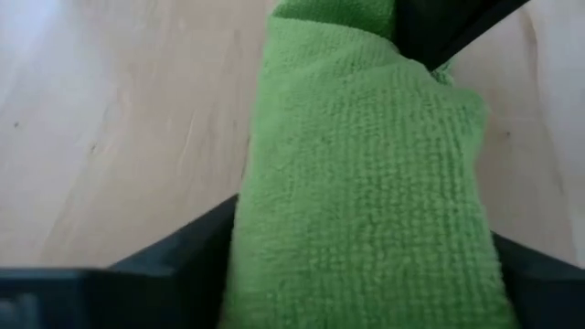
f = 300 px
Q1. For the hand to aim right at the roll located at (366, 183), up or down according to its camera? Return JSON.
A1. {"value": "up"}

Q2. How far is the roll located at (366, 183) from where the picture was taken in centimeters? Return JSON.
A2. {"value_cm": 7.5}

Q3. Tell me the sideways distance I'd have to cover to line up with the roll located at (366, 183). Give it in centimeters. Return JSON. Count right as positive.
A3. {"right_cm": 0.8}

